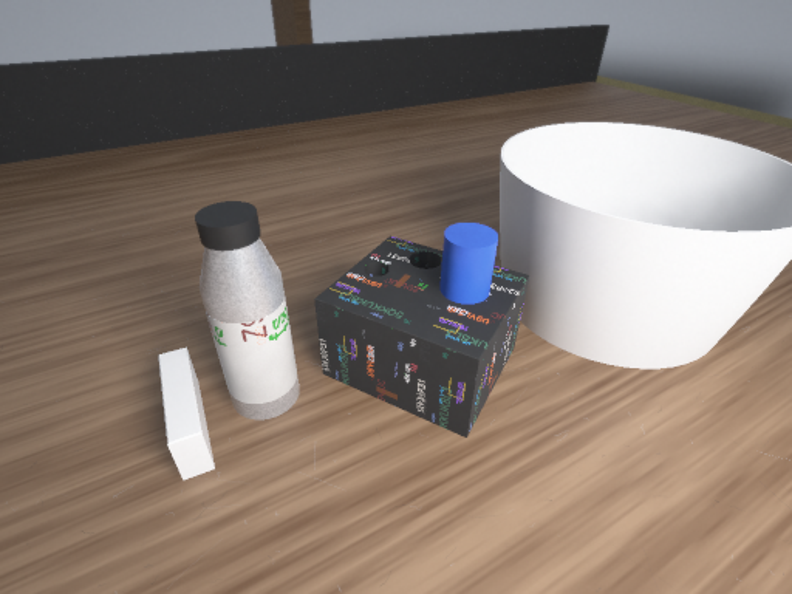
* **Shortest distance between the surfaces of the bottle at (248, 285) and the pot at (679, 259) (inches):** 6.5 inches
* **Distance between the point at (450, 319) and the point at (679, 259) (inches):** 5.3 inches
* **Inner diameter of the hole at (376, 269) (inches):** 0.7 inches
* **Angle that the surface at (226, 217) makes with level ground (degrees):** 0 degrees
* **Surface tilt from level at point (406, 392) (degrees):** 90 degrees
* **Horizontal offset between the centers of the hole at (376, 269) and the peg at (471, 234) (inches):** 2.4 inches
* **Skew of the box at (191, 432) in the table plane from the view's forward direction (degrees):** 26 degrees
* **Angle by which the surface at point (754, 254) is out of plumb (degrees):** 6 degrees
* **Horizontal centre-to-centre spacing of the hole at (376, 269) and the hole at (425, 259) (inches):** 1.4 inches
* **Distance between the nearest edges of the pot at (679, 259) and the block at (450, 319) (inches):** 0.6 inches
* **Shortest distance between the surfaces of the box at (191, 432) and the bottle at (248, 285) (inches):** 0.7 inches
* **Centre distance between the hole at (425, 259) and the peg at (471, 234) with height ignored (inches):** 1.7 inches
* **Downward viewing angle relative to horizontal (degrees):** 36 degrees
